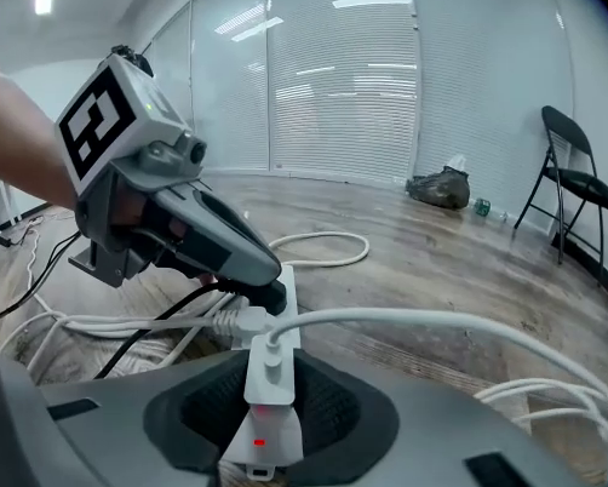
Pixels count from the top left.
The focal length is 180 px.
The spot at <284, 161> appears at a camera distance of 59.0 inches.
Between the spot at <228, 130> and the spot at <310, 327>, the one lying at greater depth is the spot at <228, 130>.
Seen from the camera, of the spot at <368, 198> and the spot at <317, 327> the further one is the spot at <368, 198>.
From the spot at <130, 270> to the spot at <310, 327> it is 7.2 inches.
